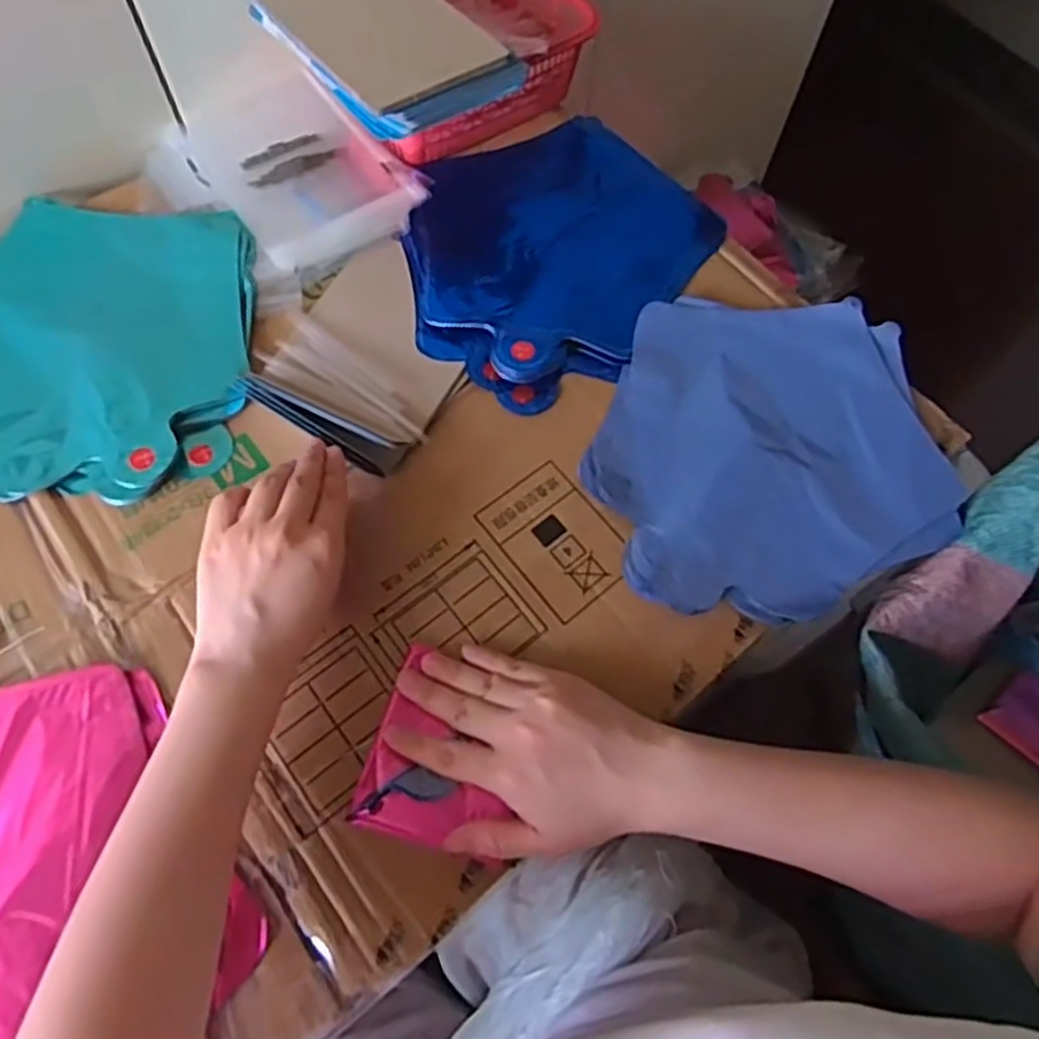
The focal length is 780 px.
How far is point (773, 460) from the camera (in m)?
0.52
